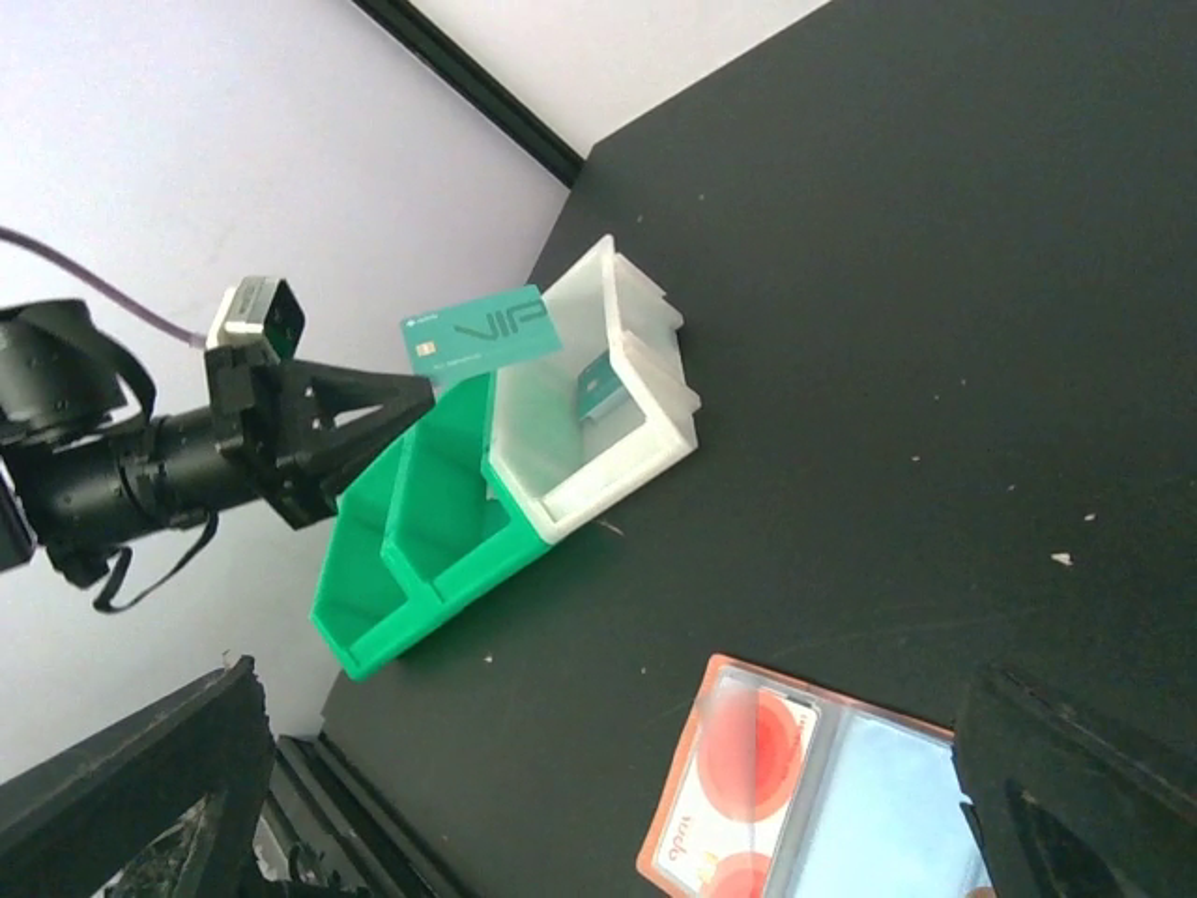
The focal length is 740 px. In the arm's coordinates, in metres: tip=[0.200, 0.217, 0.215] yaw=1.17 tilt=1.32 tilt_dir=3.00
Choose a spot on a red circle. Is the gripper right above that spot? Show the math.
Red circle: at (750, 738)
Spot straight below the gripper: below the picture
Gap right in the picture ≈ -0.114 m
Gap up in the picture ≈ 0.085 m
Picture right, in the arm's axes = (cos(yaw), sin(yaw)) = (cos(1.17), sin(1.17)) = (0.390, 0.921)
Picture up, in the arm's axes = (-sin(yaw), cos(yaw)) = (-0.921, 0.390)
Move = gap right * picture right + gap up * picture up = -0.114 * (0.390, 0.921) + 0.085 * (-0.921, 0.390) = (-0.123, -0.072) m
Target = tip + move = (0.200, 0.217) + (-0.123, -0.072) = (0.077, 0.145) m
Distance to move = sqrt((-0.123)^2 + (-0.072)^2) = 0.143 m
Lined up (within 0.02 m)? 0.143 >= 0.02, so no
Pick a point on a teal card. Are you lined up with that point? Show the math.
Teal card: at (462, 341)
Spot straight below the gripper: below the picture
Gap right in the picture ≈ -0.179 m
Gap up in the picture ≈ 0.295 m
Picture right, in the arm's axes = (cos(yaw), sin(yaw)) = (cos(1.17), sin(1.17)) = (0.390, 0.921)
Picture up, in the arm's axes = (-sin(yaw), cos(yaw)) = (-0.921, 0.390)
Move = gap right * picture right + gap up * picture up = -0.179 * (0.390, 0.921) + 0.295 * (-0.921, 0.390) = (-0.342, -0.050) m
Target = tip + move = (0.200, 0.217) + (-0.342, -0.050) = (-0.142, 0.167) m
Distance to move = sqrt((-0.342)^2 + (-0.050)^2) = 0.346 m
Lined up (within 0.02 m)? 0.346 >= 0.02, so no
